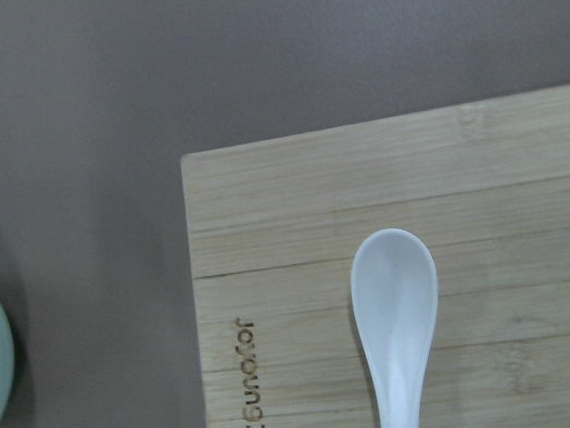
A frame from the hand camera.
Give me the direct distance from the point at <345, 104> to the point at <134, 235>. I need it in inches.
approx 5.2 inches
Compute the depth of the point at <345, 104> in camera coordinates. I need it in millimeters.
The depth is 259 millimeters.
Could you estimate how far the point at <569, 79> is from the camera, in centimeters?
It's about 24.1 centimeters away.
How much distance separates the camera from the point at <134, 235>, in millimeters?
The camera is 273 millimeters from the point at <134, 235>.
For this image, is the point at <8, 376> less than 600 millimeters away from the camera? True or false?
true
